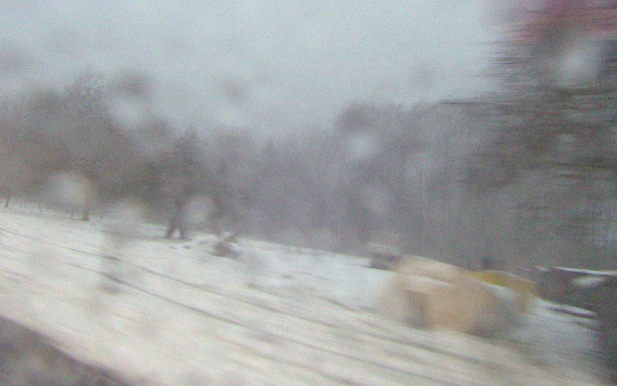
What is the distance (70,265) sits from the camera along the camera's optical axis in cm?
722

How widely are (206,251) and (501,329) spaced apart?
35.0ft

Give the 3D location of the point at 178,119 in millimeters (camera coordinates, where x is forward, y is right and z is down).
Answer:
(1201, -323, -175)

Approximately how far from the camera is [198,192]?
23490 mm

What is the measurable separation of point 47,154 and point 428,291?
24.6 meters

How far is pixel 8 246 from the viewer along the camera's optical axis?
28.2 feet

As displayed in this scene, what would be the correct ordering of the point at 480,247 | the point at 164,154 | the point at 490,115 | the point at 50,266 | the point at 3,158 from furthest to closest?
the point at 3,158, the point at 164,154, the point at 480,247, the point at 490,115, the point at 50,266

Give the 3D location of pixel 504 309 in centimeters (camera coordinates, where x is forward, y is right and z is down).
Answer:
(954, 393, 225)

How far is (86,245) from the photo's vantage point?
12.1 m

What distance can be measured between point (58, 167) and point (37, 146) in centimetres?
163

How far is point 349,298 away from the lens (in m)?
11.0

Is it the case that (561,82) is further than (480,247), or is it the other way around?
(480,247)

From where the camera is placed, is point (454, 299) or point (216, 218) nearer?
point (454, 299)

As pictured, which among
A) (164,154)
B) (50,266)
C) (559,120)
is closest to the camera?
(559,120)

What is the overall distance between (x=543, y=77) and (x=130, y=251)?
12.0 m

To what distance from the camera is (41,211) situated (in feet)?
105

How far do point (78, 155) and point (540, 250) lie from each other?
27.6 m

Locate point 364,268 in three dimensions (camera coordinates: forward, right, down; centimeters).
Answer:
(2471, 288, 376)

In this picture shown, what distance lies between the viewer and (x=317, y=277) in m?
15.1

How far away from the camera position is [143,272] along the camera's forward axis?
884 centimetres

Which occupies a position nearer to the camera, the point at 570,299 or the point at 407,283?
the point at 407,283

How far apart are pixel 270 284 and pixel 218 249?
6447 mm

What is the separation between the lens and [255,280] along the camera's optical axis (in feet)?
34.5
